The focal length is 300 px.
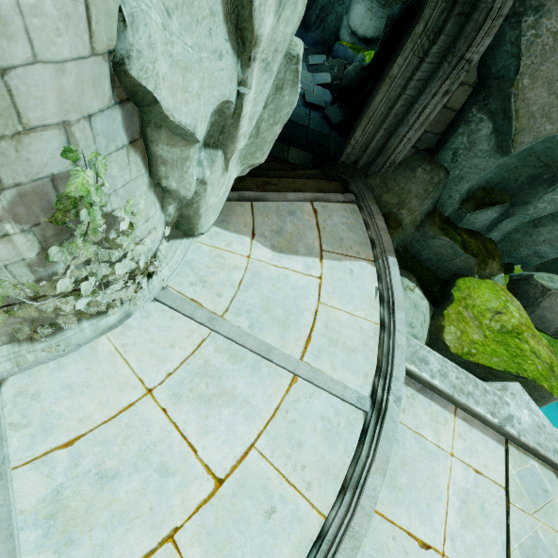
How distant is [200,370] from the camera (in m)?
4.28

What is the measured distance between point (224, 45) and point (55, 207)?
204 centimetres

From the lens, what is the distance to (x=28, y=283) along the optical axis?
109 inches

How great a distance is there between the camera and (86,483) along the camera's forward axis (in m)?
3.35

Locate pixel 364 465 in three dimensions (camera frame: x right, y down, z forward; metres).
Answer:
(1.19, 2.57, 4.21)

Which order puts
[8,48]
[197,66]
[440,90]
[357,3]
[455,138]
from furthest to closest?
1. [357,3]
2. [455,138]
3. [440,90]
4. [197,66]
5. [8,48]

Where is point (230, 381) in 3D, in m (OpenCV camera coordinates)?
(-0.68, 1.44, 4.33)

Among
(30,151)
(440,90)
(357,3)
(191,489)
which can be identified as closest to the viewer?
(30,151)

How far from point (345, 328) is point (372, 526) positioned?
108 inches

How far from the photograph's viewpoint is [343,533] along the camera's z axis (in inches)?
145

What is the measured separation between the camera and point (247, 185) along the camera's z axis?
6.59 m

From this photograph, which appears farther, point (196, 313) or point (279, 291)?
point (279, 291)

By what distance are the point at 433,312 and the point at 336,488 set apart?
15.8 feet

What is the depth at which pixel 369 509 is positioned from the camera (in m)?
3.88

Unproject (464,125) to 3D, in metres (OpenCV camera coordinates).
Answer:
(3.64, -3.01, 5.77)

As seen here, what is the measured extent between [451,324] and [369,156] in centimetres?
438

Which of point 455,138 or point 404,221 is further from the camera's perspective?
point 404,221

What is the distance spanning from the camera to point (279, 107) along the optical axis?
165 inches

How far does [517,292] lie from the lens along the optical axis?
27.8 feet

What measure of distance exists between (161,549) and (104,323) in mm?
2658

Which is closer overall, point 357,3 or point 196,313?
point 196,313

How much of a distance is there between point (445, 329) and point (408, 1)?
950 centimetres

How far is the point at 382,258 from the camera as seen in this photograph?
644 centimetres
